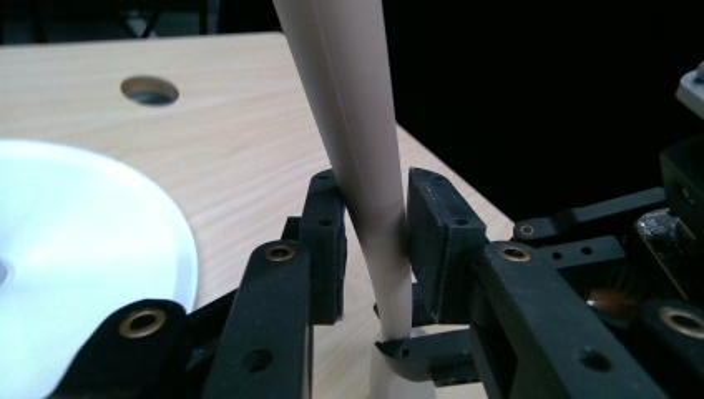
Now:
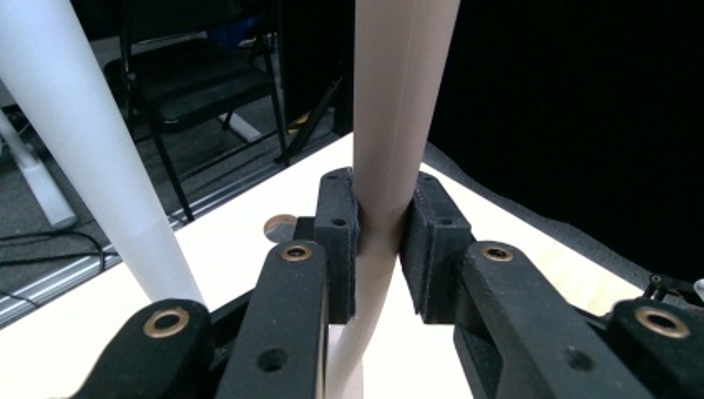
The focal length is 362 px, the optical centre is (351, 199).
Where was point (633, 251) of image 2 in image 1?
hidden
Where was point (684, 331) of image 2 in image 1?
on the gripper
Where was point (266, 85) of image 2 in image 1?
out of view
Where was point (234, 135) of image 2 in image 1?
hidden
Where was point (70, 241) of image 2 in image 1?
out of view
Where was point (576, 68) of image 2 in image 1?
[513, 66]
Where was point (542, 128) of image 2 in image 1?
[471, 121]
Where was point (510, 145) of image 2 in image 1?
[439, 133]
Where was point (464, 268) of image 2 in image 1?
on the gripper
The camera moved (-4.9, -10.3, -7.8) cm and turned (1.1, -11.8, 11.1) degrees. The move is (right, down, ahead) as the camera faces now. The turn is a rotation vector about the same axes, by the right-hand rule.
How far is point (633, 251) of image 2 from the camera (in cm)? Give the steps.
In image 1: hidden, so can't triangulate
Estimated depth ≈ 116.7 cm
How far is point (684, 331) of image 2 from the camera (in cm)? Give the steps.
In image 1: it moves with the camera, so can't triangulate
Estimated depth ≈ 5.7 cm
